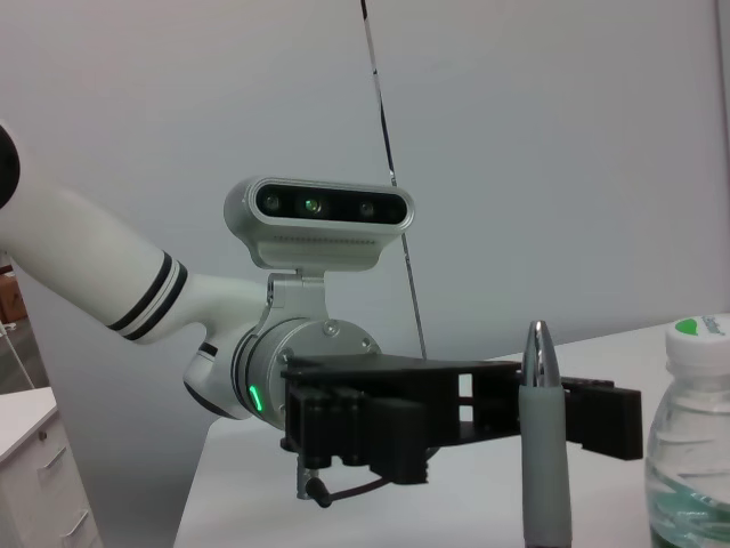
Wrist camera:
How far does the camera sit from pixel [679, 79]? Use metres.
0.719
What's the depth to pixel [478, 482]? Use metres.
0.533
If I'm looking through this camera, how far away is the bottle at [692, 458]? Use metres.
0.301
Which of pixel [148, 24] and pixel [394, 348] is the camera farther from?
pixel [394, 348]
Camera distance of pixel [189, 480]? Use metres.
0.784
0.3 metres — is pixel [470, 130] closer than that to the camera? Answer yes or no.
no
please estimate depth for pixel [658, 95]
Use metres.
0.723
